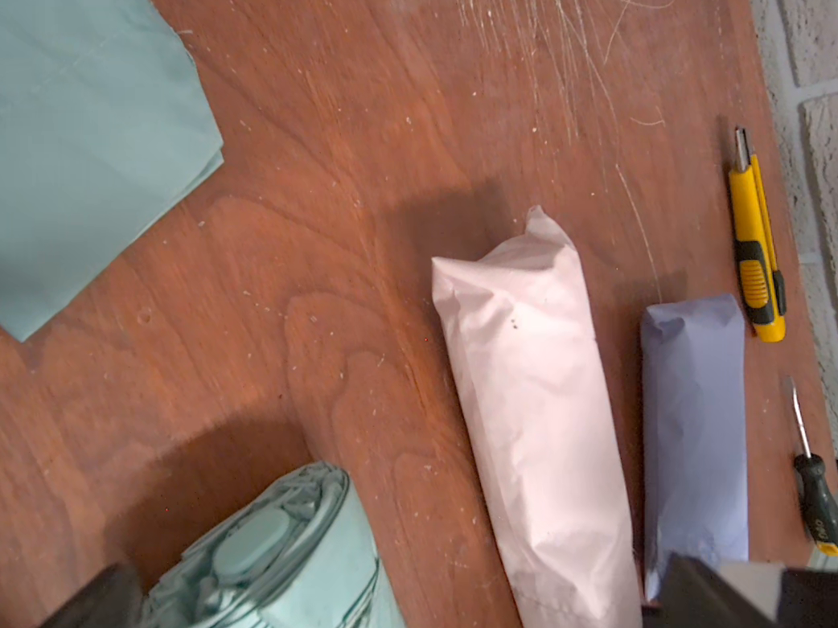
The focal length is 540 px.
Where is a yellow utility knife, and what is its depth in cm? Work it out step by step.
Pixel: (748, 199)
Edges: (736, 129), (771, 341)
Span in the image = √((771 − 736)² + (341 − 129)²) = 215 px
Real span ≈ 15.3 cm
Depth = focal length × real span / span in the image = 540 × 15.3 / 215 = 38.4 cm
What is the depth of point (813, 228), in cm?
51.0
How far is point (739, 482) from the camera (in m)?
0.314
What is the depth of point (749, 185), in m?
0.393
